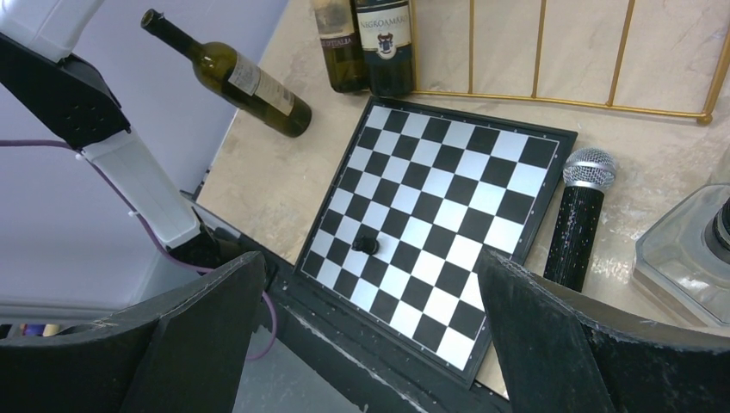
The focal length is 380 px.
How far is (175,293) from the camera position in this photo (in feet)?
0.34

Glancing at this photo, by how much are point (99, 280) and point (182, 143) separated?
0.34 meters

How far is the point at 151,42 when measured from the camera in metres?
0.72

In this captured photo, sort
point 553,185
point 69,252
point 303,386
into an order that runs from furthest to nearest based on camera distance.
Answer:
point 69,252 → point 303,386 → point 553,185

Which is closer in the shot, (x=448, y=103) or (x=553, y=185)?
(x=553, y=185)

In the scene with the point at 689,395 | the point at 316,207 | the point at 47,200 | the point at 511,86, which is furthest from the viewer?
the point at 47,200

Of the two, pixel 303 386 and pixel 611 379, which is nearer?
pixel 611 379

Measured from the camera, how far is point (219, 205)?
2.549ft

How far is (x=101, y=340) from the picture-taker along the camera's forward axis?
0.06 metres

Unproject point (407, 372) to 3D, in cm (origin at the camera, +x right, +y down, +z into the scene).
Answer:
(4.5, 20.3, 46.9)

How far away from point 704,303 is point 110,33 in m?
0.88

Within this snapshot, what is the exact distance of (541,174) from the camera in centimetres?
43.3

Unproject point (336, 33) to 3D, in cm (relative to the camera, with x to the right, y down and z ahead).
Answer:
(-5.3, -26.4, 55.3)

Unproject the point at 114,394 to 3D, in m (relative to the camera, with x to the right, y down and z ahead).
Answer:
(-0.048, 0.034, 0.070)

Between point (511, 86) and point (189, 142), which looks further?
point (189, 142)

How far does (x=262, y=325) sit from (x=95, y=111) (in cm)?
38.7

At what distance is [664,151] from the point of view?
391mm

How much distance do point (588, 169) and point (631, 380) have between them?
369 mm

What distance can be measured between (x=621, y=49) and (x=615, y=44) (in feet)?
0.25

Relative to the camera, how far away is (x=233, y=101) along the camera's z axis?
1.944ft

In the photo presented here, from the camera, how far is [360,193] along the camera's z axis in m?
0.56

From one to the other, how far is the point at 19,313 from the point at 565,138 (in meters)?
0.94

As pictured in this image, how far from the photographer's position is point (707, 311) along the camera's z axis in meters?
0.21
